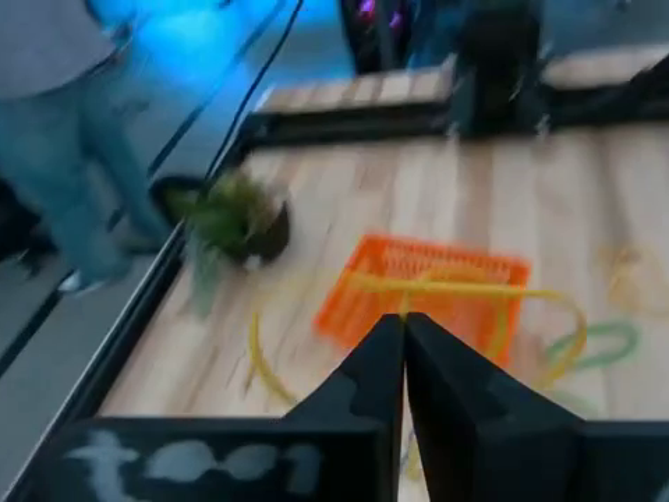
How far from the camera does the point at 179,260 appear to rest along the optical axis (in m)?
0.553

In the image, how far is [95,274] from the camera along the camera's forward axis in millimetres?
1880

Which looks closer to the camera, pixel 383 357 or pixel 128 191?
pixel 383 357

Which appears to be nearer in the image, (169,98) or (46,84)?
(46,84)

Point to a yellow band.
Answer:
[477,290]

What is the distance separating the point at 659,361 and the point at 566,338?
0.224ft

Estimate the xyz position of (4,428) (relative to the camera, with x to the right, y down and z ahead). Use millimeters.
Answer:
(-1083, 586, 1548)

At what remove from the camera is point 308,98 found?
2.512 ft

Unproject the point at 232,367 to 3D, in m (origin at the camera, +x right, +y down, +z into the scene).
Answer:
(-0.097, 0.111, 0.436)

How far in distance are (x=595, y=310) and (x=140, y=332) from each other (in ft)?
1.482

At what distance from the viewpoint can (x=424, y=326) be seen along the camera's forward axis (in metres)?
0.095

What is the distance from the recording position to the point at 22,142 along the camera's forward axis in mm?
1408

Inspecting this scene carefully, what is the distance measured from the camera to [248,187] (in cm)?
47.3

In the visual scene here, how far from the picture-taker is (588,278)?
39.4 cm

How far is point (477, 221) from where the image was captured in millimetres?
479

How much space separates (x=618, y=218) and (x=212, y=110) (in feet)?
9.158

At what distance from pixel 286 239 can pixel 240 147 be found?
240mm

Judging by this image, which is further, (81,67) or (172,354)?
(81,67)
